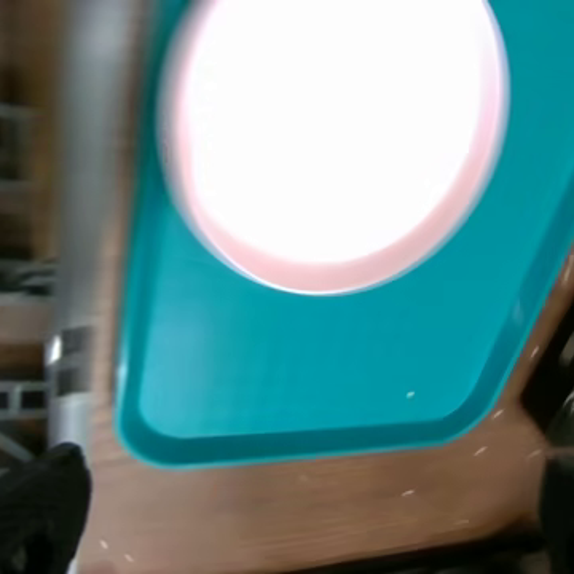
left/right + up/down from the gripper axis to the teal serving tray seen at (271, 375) left: 3.1 centimetres and down: 13.8 centimetres
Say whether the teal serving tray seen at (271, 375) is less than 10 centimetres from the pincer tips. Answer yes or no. no
